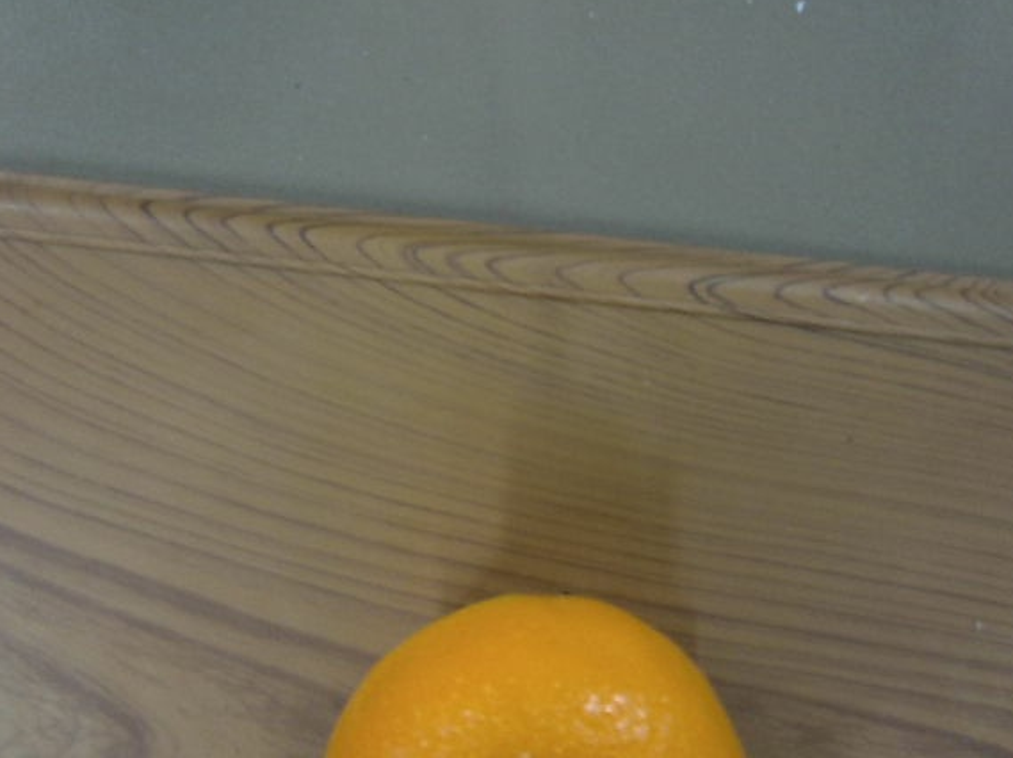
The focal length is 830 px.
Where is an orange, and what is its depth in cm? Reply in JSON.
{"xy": [517, 677], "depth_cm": 12.4}
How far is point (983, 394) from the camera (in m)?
0.169
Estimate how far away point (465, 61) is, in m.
0.185
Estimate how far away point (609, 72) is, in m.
0.184
